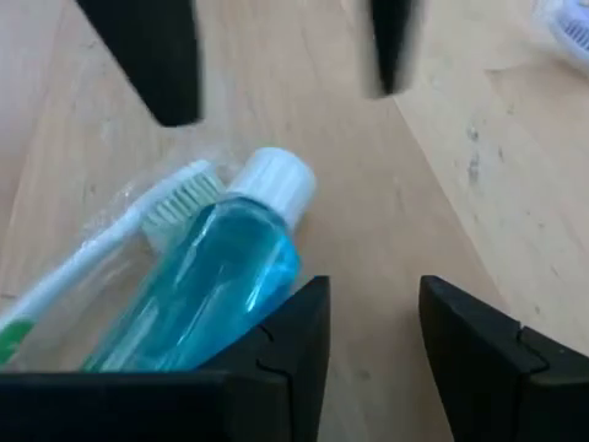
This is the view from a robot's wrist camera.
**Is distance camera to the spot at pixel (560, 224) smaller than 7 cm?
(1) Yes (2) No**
2

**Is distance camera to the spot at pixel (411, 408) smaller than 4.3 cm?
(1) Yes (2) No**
2

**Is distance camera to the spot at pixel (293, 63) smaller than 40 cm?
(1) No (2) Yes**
2

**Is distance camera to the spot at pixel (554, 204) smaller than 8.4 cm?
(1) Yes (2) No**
2

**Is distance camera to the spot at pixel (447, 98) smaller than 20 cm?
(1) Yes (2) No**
1

